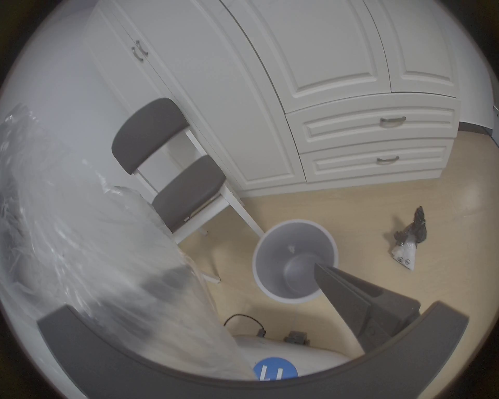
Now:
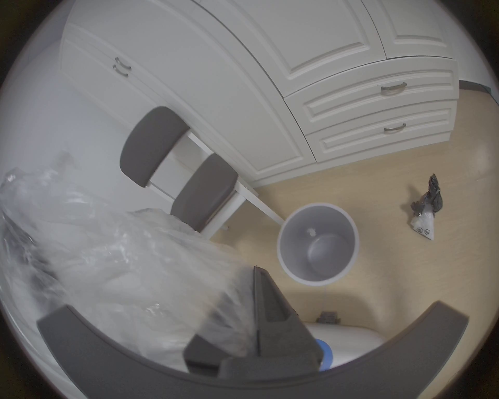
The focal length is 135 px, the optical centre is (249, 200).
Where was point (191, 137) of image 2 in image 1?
[189, 134]
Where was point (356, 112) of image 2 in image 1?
[352, 139]
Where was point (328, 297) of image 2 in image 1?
[299, 317]
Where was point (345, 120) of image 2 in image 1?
[339, 145]
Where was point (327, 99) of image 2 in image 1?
[326, 122]
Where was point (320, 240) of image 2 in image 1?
[298, 258]
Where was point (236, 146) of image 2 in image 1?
[231, 152]
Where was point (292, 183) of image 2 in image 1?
[279, 199]
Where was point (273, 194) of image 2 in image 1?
[258, 206]
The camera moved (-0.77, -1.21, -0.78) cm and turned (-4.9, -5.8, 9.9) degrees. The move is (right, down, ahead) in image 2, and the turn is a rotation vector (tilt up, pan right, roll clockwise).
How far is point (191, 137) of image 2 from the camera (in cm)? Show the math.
Same point in image 1: (189, 134)
Lens distortion: too large to triangulate
Estimated depth: about 57.8 cm
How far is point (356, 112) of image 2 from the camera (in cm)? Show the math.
Same point in image 1: (352, 139)
Lens distortion: too large to triangulate
Estimated depth: about 36.0 cm
